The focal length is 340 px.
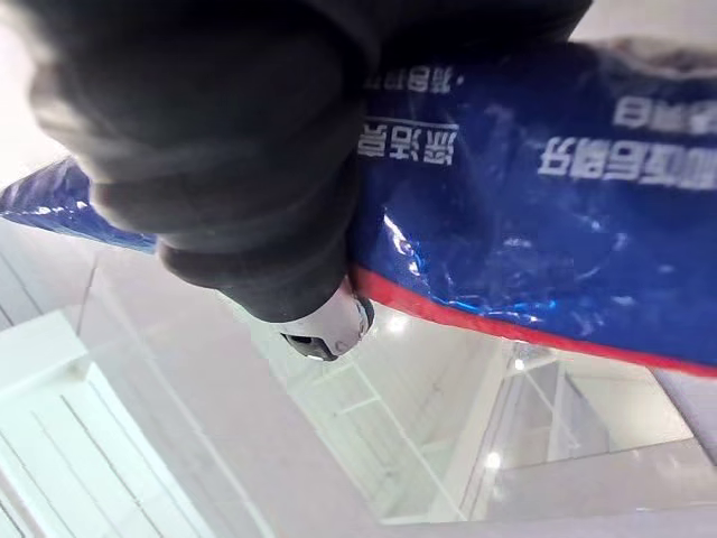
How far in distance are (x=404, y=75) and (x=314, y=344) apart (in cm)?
7.5

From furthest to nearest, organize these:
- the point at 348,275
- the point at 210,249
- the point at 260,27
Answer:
the point at 348,275, the point at 210,249, the point at 260,27

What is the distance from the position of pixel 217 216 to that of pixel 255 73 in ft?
0.079

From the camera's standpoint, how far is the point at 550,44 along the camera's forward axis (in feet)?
0.204

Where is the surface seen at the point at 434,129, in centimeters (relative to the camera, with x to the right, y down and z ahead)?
(1.7, -3.1, 6.8)

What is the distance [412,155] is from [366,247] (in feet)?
0.079

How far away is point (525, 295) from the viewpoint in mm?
67

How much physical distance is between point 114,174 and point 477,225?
0.067m

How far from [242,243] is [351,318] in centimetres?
4.4

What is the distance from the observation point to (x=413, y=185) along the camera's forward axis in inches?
2.97

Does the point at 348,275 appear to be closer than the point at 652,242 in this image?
No

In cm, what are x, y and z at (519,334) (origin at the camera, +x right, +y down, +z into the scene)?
(3.7, 1.1, 7.3)

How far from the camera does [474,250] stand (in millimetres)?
71

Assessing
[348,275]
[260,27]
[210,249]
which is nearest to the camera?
[260,27]

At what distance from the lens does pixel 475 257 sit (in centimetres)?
7.1

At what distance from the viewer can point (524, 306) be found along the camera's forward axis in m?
0.068

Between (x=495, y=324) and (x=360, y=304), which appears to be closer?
(x=495, y=324)

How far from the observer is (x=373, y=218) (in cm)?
8.3

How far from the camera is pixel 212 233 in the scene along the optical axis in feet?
0.209

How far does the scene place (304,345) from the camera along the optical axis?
10.6cm

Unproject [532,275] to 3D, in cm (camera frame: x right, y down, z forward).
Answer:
(3.5, -0.2, 6.5)

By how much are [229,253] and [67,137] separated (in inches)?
1.22

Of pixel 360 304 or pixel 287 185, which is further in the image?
pixel 360 304
